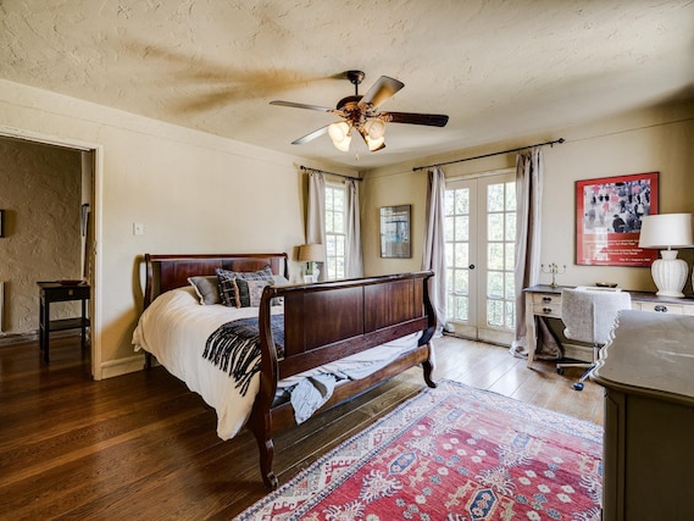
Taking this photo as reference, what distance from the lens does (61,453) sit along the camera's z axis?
1.96 m

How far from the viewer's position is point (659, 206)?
313 cm

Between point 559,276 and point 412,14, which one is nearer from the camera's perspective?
point 412,14

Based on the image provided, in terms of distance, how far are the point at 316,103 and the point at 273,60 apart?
70cm

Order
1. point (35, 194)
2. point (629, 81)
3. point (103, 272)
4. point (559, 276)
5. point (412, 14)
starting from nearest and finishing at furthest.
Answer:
point (412, 14), point (629, 81), point (103, 272), point (559, 276), point (35, 194)

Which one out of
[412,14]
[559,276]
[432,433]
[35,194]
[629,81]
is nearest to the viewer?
[412,14]

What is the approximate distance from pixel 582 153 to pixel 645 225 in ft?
3.39

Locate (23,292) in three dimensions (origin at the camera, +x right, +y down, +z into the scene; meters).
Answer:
(-4.24, 0.41, 4.32)

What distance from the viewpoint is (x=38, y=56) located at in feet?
7.35

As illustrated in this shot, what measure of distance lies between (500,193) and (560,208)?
68 centimetres

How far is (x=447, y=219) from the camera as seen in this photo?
459 cm

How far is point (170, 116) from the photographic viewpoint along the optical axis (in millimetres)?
3264

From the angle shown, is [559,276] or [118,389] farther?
[559,276]

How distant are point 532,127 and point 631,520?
145 inches

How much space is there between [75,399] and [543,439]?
137 inches

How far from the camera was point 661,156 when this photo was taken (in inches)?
122

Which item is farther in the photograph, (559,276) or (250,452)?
(559,276)

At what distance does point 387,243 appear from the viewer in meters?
5.21

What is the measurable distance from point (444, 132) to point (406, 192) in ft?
4.38

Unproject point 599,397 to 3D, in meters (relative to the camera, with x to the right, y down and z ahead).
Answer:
(2.04, 1.10, 2.71)

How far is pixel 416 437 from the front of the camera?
2159 millimetres

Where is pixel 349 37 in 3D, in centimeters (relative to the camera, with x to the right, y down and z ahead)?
(1, -136, 203)

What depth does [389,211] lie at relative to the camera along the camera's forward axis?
5.17 m
